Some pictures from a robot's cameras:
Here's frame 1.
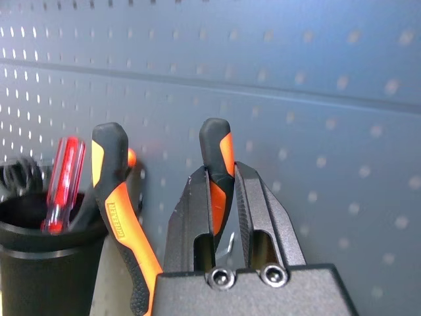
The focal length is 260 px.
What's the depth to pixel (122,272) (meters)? Close to 0.282 m.
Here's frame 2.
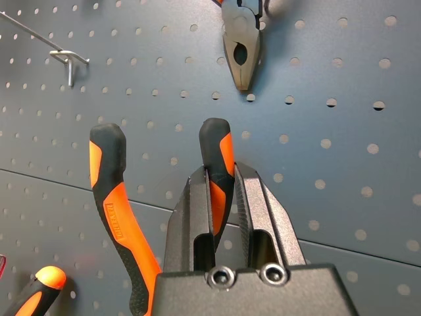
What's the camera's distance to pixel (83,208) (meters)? Roughly 0.228 m.
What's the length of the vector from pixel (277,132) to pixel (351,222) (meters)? My estimate is 0.073 m.
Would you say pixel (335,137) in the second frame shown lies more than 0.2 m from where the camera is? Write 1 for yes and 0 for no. 0
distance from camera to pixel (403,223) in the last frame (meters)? Somewhere near 0.147 m.
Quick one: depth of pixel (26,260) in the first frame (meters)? Close to 0.176 m.
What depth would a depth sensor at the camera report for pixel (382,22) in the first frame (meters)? It's 0.142 m away.
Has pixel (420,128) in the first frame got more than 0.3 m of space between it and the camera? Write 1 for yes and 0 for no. 0
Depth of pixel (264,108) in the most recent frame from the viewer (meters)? That's 0.180 m.
